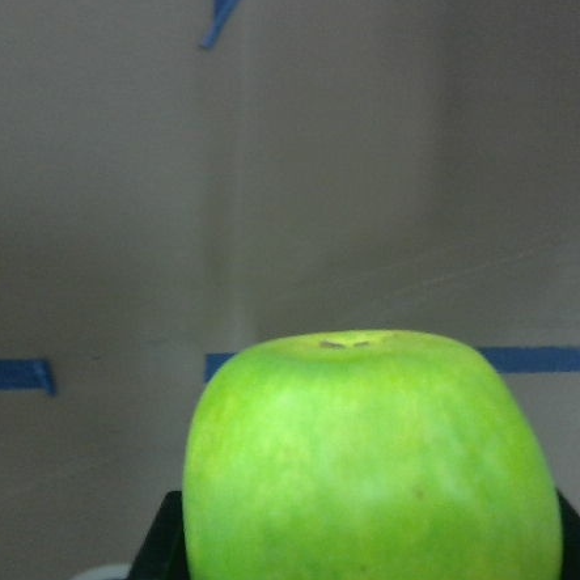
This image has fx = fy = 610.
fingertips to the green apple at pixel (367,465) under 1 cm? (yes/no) no
